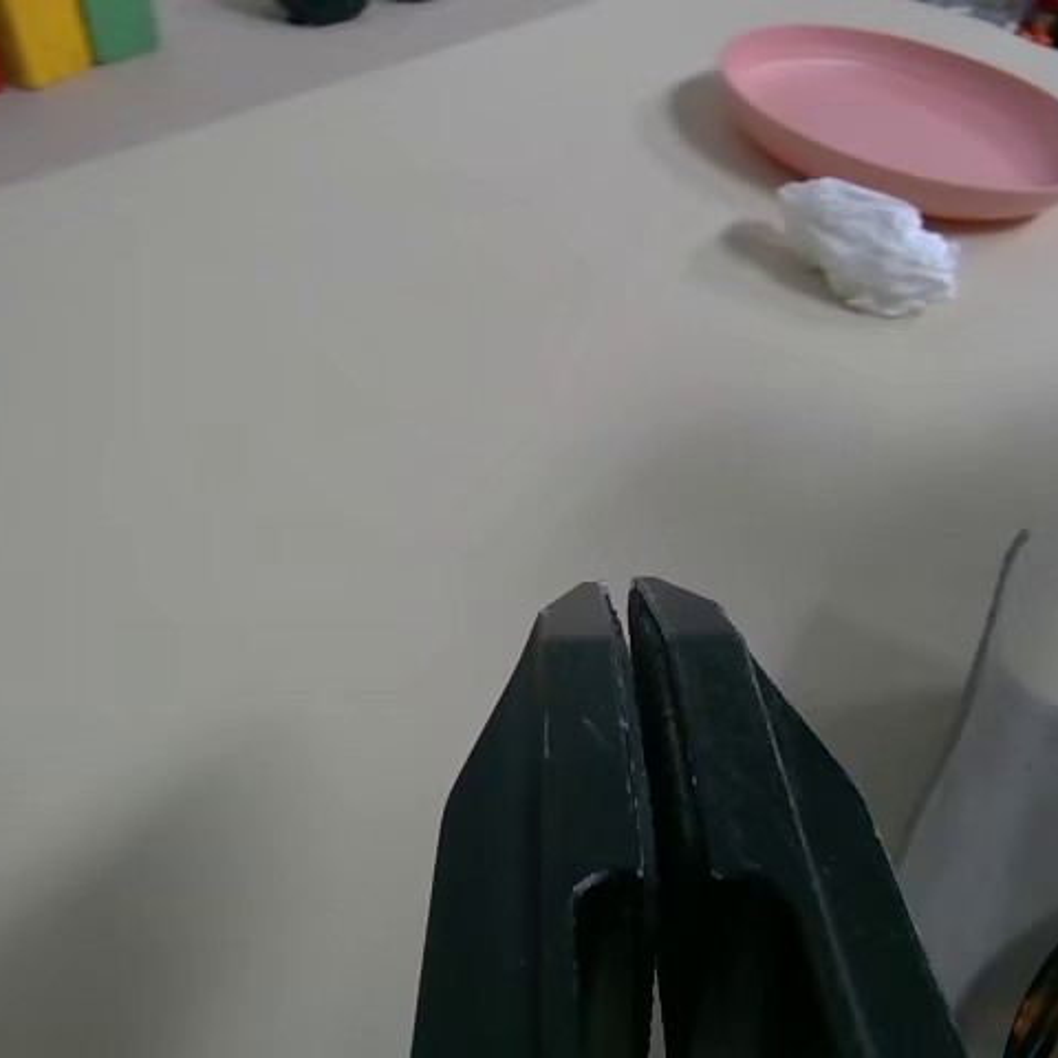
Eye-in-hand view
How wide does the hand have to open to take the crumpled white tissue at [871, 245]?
41 mm
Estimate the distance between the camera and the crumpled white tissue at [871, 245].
313 mm
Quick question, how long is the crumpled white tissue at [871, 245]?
68 mm
